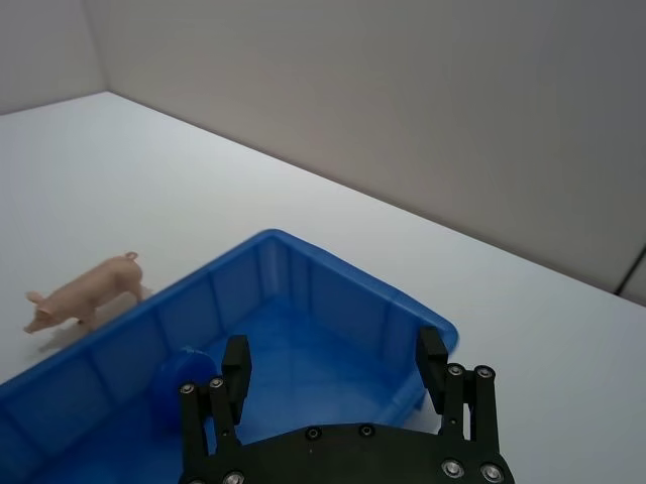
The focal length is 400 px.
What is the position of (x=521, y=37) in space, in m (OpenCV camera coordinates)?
(0.174, -0.178, 0.342)

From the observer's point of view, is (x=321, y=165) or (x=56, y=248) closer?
(x=56, y=248)

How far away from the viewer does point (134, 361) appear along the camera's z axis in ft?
0.883

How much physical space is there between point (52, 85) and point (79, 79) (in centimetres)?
4.8

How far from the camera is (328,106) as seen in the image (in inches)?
19.68

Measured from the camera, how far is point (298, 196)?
19.90 inches

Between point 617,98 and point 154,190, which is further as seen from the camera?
point 154,190

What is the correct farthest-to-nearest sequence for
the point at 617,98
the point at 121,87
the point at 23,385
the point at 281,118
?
the point at 121,87 → the point at 281,118 → the point at 617,98 → the point at 23,385

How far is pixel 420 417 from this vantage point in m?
0.280

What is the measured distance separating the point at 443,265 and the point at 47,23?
0.782 m

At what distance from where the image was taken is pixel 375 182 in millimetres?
509

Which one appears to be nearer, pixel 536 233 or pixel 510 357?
pixel 510 357

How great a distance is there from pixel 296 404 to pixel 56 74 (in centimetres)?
78.4

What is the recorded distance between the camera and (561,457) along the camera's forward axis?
0.864 ft

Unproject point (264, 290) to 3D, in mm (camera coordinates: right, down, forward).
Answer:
(-50, 43, 354)

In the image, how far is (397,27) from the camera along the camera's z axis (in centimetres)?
40.4

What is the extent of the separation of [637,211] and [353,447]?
374mm

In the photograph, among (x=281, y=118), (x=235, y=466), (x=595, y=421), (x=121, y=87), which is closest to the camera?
(x=235, y=466)

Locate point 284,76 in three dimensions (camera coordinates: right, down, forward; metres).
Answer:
(-0.049, -0.219, 0.520)

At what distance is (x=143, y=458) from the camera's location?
251 mm

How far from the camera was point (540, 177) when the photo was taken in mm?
387

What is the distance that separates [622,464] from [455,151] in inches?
11.86

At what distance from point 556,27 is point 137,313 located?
0.391 metres
